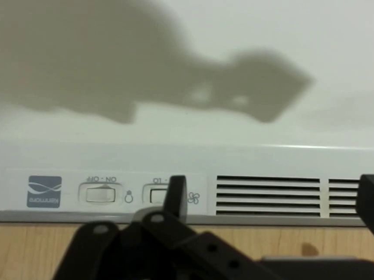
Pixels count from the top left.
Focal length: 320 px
Before I do anything, I need to know how wide the logo badge at <43, 192> is.

About 2.3 centimetres across.

Say the depth of the fan switch at <157, 196>.

Depth: 23.8 centimetres.

How far from the camera would you say the light switch at <100, 194> is?

23.3 centimetres or so.

